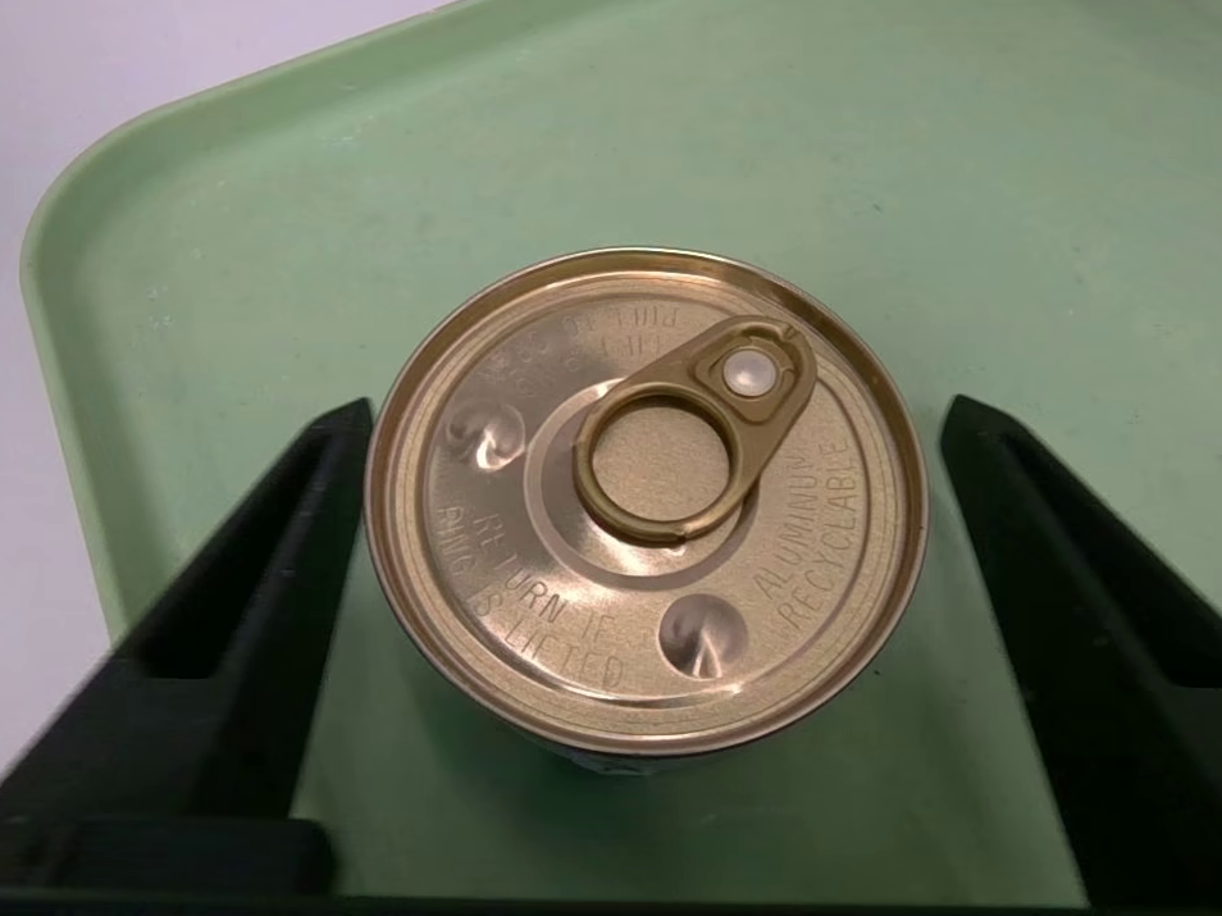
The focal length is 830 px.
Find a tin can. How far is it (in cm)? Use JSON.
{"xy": [648, 463], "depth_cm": 10.2}
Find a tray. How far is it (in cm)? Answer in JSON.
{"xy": [1070, 181], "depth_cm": 16.4}
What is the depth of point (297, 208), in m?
0.168
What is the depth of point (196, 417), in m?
0.147
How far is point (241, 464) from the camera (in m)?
0.143
